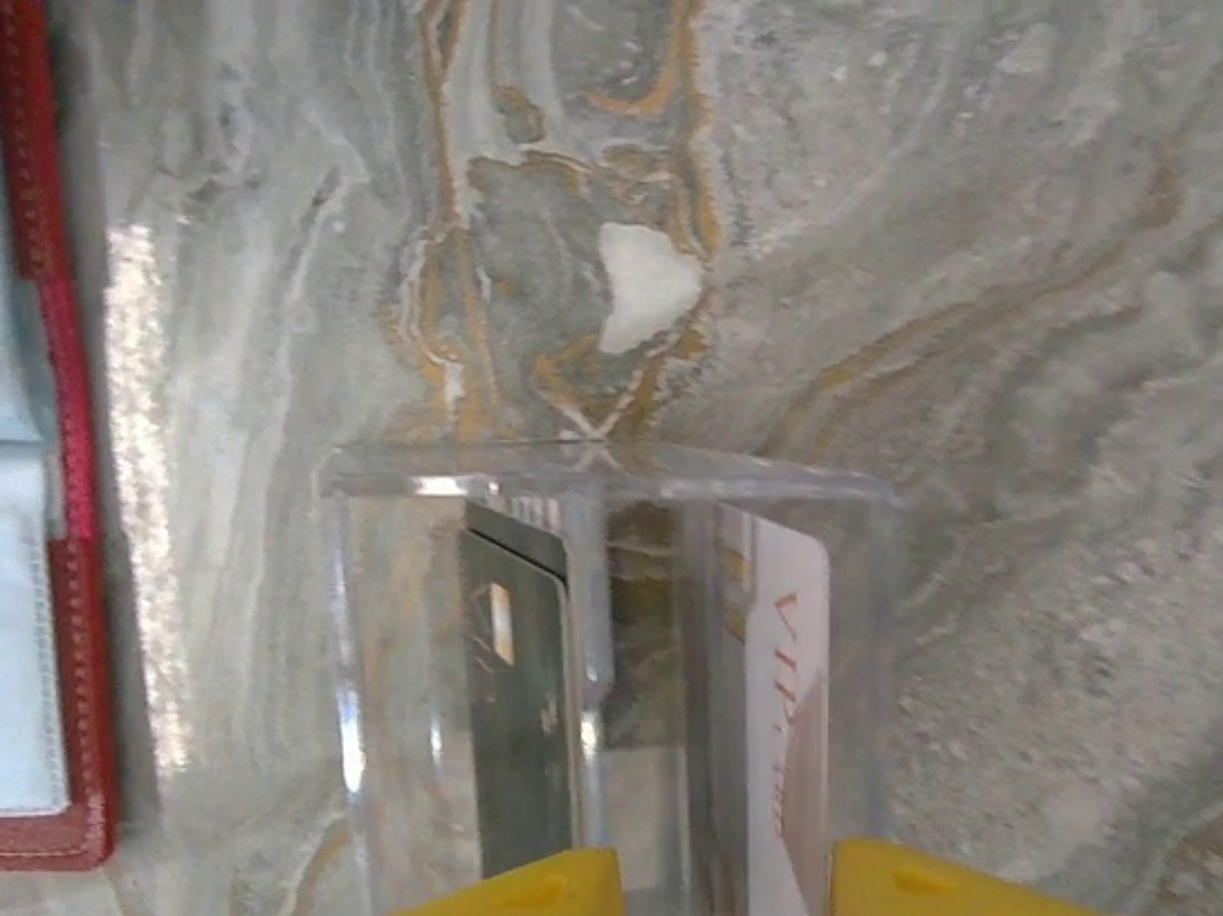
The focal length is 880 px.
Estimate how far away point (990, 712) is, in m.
0.16
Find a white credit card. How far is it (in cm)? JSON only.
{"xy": [25, 735], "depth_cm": 15.2}
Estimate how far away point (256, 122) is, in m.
0.14
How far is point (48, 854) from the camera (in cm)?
15.6
